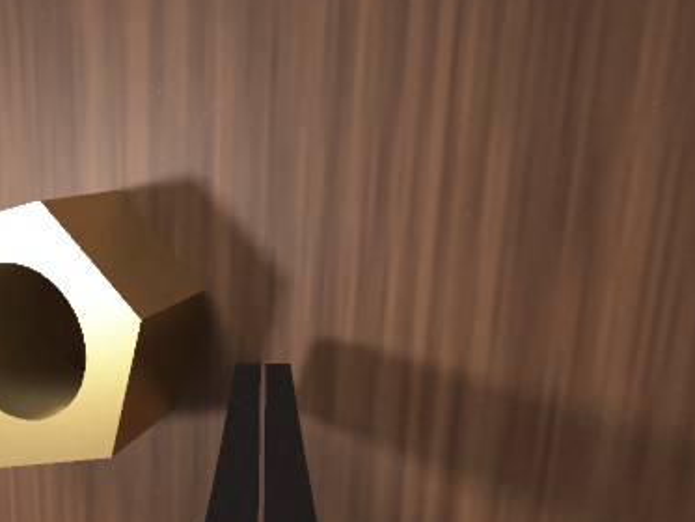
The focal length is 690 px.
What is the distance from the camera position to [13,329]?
4.49 inches

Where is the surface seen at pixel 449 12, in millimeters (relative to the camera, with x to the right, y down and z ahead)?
(13, -33, 96)

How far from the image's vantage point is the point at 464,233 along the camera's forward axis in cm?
10.0

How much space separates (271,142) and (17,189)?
49 mm

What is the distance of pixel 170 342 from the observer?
105 millimetres

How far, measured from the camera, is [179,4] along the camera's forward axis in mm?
104

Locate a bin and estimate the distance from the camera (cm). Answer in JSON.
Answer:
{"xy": [351, 202], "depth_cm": 10.3}

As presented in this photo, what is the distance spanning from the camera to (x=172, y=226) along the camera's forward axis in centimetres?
11.1

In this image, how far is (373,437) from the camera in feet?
0.357

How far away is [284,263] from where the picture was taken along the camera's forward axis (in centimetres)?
10.7

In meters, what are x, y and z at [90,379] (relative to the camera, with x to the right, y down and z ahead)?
(-0.037, 0.017, 0.096)

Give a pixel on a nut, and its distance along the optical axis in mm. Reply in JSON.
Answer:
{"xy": [10, 342], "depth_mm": 112}

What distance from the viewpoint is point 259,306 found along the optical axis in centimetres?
11.0
